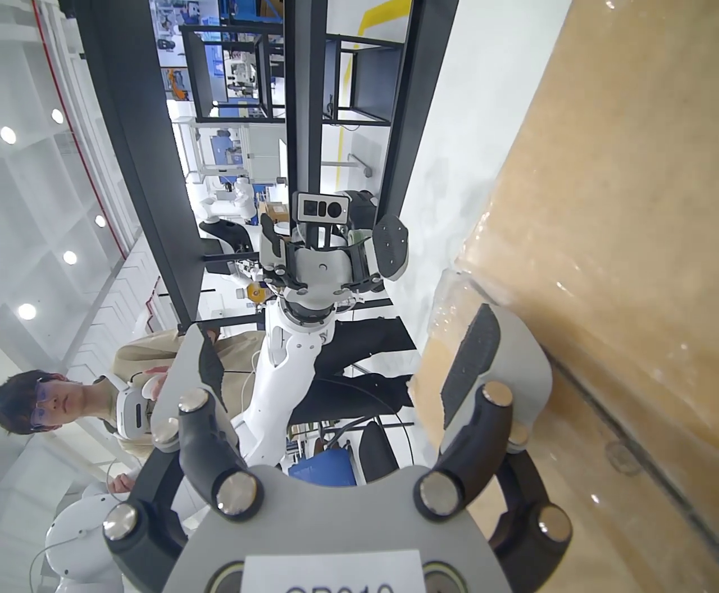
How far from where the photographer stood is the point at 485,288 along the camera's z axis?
122 mm

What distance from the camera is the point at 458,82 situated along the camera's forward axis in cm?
33.7

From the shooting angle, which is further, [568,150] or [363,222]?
[363,222]

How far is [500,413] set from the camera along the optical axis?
6.7 cm

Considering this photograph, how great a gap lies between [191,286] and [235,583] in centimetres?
73.8

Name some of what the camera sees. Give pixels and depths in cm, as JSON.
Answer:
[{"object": "box", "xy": [605, 224], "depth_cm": 7.3}]

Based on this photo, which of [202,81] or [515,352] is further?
[202,81]

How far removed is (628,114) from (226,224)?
1.487m

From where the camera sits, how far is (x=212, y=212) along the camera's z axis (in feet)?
4.531

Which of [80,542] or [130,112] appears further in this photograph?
[130,112]

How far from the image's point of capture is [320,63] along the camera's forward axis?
1.448ft

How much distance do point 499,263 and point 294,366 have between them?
1.134 ft

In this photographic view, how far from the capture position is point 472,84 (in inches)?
12.45

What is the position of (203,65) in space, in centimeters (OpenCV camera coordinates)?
(-64.7, -98.7, 110.2)

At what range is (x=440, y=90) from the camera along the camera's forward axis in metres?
0.368

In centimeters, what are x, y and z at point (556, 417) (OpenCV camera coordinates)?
(7.4, 4.5, 9.5)

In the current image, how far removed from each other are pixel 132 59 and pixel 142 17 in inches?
4.79

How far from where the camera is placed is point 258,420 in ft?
1.502
